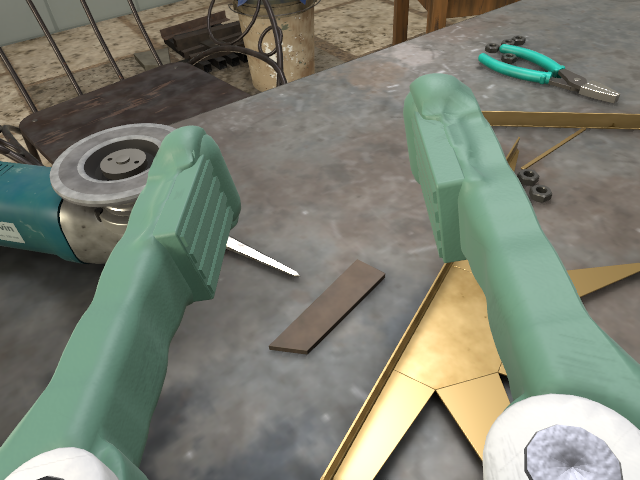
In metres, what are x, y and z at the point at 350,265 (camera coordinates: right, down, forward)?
(0.025, 0.021, 0.412)

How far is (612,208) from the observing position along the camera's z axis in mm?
446

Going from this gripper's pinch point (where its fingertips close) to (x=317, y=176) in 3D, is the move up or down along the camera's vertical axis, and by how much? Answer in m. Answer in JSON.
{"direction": "up", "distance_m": 0.041}

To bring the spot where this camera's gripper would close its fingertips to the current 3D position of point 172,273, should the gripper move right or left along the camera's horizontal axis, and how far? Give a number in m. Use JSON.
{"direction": "left", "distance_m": 0.031}

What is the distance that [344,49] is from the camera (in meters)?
2.30

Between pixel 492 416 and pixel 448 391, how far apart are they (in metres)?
0.03

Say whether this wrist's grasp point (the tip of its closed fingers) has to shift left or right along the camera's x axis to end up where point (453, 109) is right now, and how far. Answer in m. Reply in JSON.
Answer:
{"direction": "right", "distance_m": 0.031}

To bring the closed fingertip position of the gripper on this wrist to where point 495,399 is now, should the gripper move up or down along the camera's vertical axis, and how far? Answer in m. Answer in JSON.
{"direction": "down", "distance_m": 0.120}

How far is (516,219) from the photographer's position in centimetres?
8.6

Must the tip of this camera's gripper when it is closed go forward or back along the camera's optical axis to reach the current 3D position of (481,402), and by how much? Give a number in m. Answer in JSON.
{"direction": "forward", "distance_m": 0.173}

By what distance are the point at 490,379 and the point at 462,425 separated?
0.04 metres

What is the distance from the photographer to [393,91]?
0.63 meters

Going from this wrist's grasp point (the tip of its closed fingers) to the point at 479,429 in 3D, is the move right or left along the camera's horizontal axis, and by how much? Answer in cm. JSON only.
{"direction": "right", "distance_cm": 9.4}

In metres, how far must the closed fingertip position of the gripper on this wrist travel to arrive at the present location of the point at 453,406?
0.23

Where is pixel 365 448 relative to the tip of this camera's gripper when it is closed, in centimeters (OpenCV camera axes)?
(2.7, 14.2, 15.4)

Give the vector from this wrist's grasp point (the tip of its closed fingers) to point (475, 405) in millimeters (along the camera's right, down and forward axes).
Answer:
(95, 123, 172)

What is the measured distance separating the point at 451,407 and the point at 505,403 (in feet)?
0.11

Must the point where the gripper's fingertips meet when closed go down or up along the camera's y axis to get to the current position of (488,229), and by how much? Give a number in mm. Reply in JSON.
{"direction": "down", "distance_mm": 21}

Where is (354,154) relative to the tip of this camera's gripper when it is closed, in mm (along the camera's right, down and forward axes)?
(37, -67, 397)

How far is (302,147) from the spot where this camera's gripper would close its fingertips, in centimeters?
42.0
